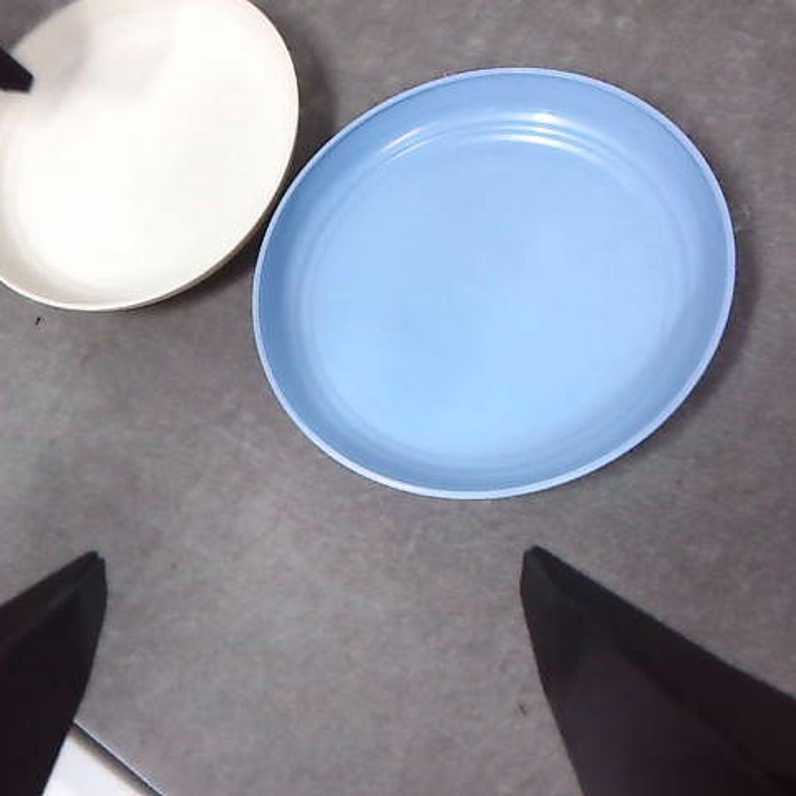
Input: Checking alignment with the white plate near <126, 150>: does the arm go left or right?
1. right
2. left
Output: 2
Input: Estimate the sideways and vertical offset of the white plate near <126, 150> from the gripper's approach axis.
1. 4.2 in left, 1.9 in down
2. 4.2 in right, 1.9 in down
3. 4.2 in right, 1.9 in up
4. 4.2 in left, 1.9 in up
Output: 4
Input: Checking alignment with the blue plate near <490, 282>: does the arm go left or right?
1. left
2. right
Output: 2
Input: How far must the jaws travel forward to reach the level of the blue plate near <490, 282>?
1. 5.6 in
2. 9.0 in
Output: 2
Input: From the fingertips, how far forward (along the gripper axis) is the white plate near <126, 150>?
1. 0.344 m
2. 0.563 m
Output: 1
